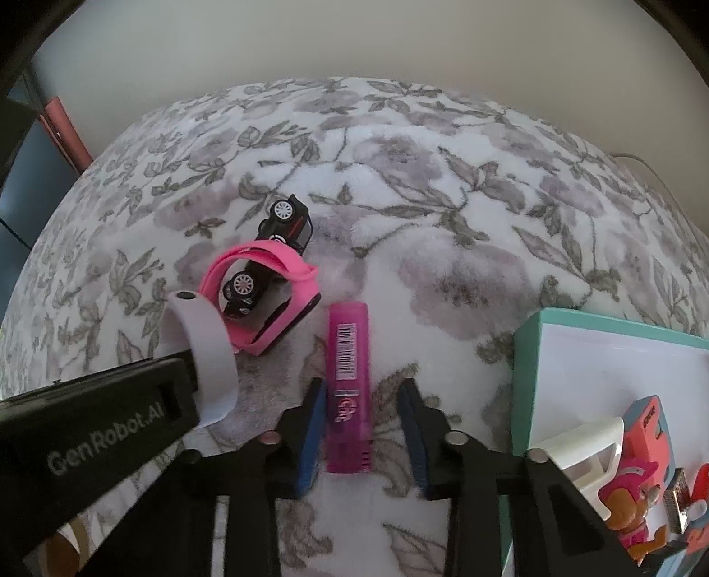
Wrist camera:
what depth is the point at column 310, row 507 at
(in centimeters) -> 9.7
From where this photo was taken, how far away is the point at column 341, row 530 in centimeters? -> 9.1
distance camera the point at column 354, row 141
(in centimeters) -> 21.2
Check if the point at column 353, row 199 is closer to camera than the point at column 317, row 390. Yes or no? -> no
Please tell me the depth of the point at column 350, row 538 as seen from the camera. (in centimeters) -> 8.8
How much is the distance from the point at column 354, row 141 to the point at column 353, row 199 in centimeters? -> 7.5
